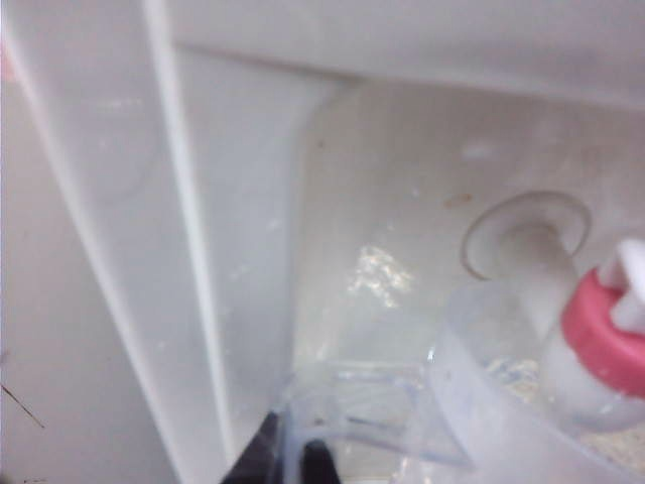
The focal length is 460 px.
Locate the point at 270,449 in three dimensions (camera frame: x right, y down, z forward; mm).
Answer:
(-11, 37, 82)

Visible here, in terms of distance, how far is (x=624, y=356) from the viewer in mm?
74

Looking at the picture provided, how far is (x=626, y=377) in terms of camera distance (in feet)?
0.249

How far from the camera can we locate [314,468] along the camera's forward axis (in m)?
0.080

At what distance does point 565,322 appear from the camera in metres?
0.086

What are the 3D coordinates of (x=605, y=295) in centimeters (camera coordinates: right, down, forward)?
(4.8, 0.9, 8.1)

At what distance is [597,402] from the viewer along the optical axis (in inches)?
3.29

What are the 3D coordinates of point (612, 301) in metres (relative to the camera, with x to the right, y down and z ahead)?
(0.048, 0.010, 0.079)

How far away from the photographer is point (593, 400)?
0.084 meters

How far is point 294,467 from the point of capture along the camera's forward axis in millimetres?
78

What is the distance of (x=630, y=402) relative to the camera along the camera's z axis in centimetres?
8.0

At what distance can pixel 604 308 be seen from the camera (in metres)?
0.080
